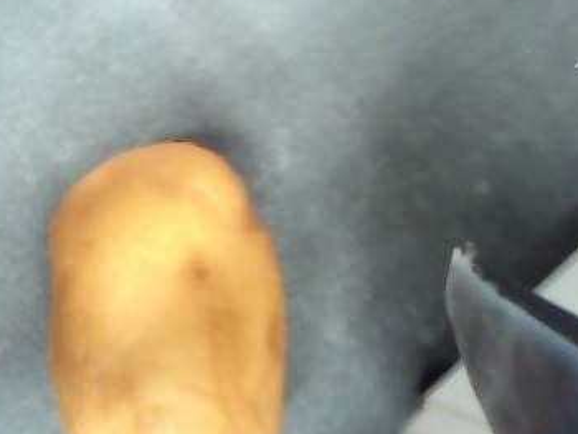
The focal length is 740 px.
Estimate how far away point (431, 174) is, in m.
0.257
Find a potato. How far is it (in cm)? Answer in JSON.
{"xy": [167, 339], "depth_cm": 16.2}
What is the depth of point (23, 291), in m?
0.214
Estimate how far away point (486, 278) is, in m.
0.122
